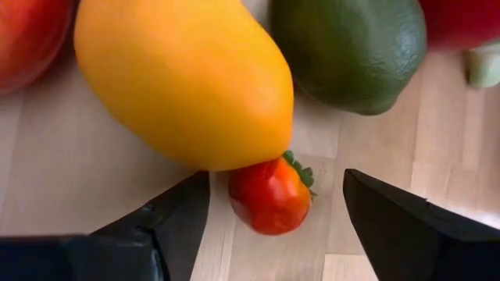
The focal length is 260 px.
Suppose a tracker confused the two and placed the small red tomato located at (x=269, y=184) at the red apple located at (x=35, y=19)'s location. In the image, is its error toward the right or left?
left

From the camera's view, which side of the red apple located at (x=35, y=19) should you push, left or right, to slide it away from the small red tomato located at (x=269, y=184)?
right

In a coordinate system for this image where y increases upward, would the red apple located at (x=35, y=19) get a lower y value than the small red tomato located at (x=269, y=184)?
no

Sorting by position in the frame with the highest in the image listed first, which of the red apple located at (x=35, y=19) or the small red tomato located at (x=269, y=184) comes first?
the red apple

